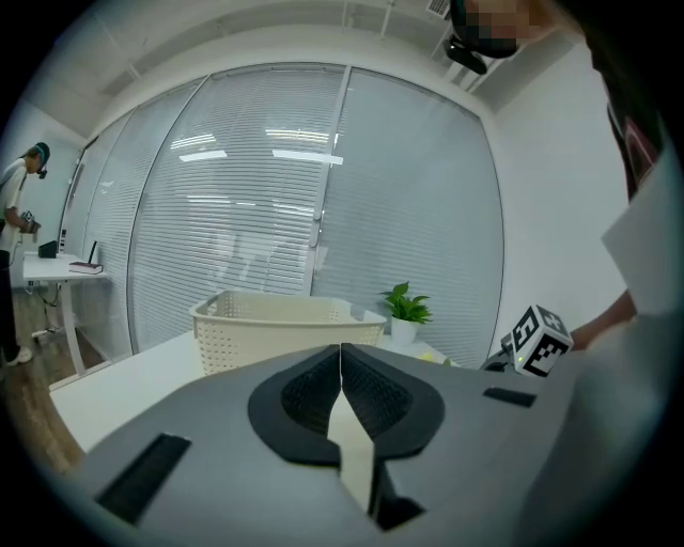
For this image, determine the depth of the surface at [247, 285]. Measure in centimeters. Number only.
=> 58.6
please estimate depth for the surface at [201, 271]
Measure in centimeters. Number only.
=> 56.3
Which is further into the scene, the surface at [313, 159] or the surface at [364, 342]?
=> surface at [313, 159]
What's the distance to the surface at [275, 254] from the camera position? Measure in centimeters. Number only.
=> 59.9
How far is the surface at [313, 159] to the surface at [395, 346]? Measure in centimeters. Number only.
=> 82.5
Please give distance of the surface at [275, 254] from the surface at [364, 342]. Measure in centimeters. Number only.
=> 47.3
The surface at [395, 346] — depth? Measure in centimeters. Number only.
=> 52.2
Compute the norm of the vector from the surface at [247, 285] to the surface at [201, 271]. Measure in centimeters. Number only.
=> 23.3
